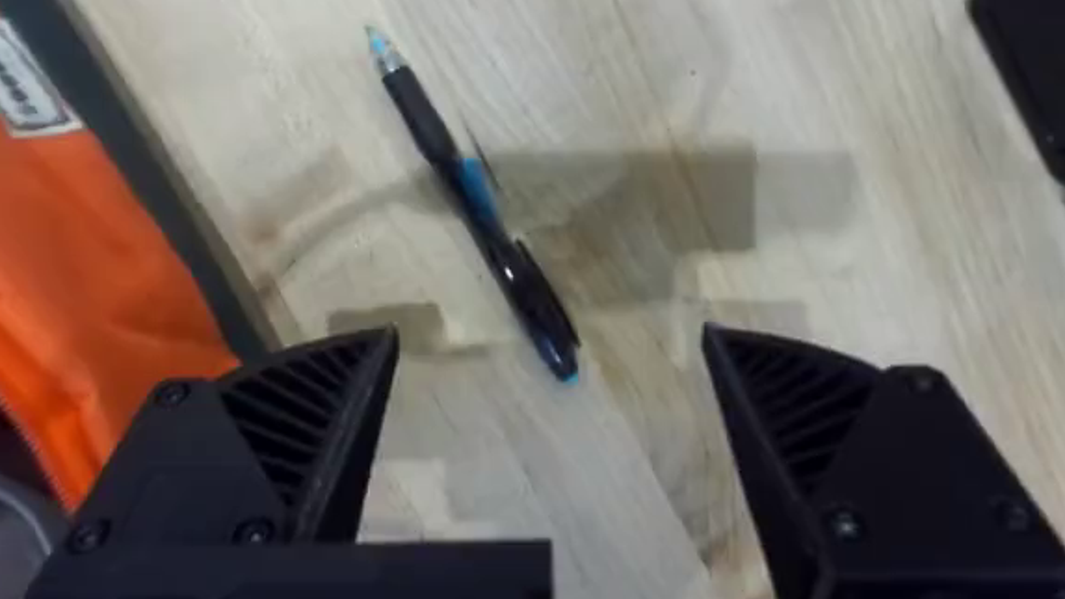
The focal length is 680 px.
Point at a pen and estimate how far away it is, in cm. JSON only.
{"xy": [465, 175], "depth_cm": 24.6}
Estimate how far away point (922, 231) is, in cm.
26.5
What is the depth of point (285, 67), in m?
0.241
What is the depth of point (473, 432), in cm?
26.9
